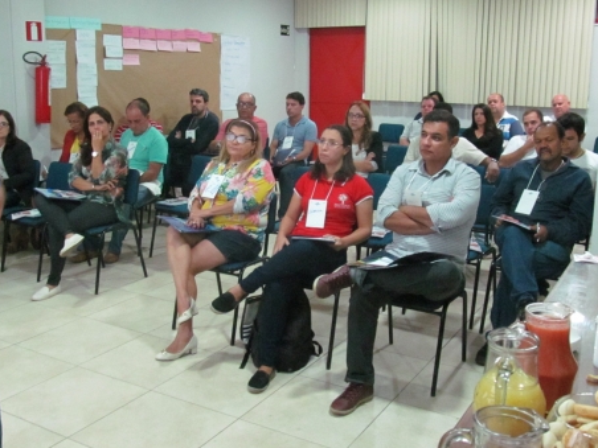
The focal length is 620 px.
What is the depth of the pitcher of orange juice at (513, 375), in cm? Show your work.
Edge pixels: (514, 325), (514, 407)
Actual size ≈ 15.1 cm
Apparent size = 407 - 325 = 82 px
Depth = focal length × actual size / apparent size = 620 × 15.1 / 82 = 114.2 cm
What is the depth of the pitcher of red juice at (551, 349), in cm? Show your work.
Edge pixels: (536, 302), (550, 408)
Actual size ≈ 22.2 cm
Apparent size = √((550 - 536)² + (408 - 302)²) = 107 px
Depth = focal length × actual size / apparent size = 620 × 22.2 / 107 = 128.6 cm
